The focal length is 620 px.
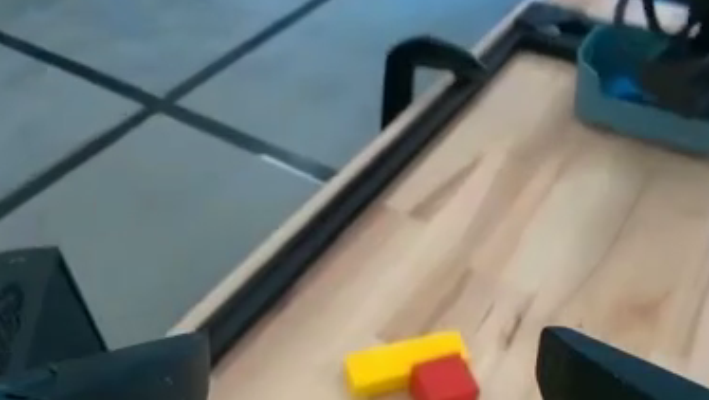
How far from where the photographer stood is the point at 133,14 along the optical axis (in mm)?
2735

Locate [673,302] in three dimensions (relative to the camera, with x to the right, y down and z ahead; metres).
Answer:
(0.219, 0.071, 0.430)

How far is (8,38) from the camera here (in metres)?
2.59

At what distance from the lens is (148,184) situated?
6.072 feet

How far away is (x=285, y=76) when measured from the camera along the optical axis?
7.619ft

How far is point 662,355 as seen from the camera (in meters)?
0.40

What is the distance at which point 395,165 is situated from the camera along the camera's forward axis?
531 mm

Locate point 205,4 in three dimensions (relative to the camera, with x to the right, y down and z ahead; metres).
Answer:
(-0.675, -0.875, 2.803)

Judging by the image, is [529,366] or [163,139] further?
[163,139]

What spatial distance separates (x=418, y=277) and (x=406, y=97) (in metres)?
0.27

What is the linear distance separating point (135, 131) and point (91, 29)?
2.840 feet

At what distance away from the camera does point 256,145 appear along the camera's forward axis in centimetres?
199.1

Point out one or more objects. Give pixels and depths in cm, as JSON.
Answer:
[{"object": "red cube", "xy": [442, 389], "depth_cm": 34.6}, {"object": "dark rail", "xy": [397, 154], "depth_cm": 54.2}, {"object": "yellow bar", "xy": [402, 364], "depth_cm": 37.0}]

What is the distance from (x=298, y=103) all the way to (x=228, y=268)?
0.80m

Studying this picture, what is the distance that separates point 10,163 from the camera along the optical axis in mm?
1933

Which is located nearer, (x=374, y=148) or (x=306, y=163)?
(x=374, y=148)

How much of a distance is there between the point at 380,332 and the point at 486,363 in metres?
0.07

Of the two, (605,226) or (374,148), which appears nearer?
(605,226)
